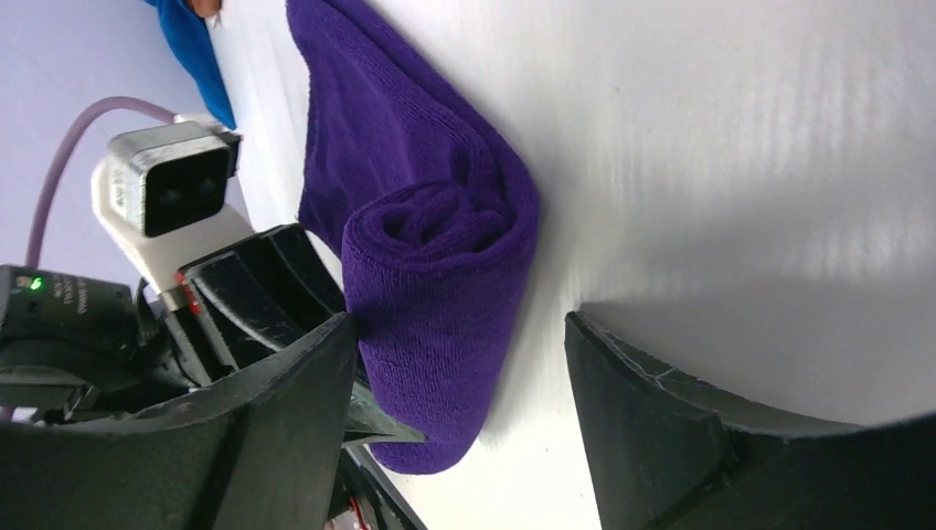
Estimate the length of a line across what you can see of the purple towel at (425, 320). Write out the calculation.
True span ≈ 17.7 cm
Edges: (409, 45), (434, 472)
Apparent span = sqrt((434 - 409)^2 + (472 - 45)^2) = 428 px
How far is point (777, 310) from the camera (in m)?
0.097
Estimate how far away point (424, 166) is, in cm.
17.8
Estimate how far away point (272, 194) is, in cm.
49.7
